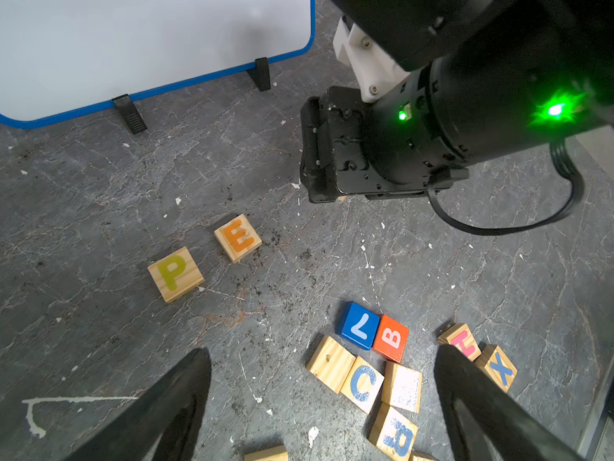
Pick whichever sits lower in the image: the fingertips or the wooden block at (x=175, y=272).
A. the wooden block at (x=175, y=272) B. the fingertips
B
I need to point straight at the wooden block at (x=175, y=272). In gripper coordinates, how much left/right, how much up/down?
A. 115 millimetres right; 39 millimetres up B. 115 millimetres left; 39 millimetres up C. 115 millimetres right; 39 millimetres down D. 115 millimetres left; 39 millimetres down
D
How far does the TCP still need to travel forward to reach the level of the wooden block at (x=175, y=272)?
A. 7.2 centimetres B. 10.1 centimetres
B
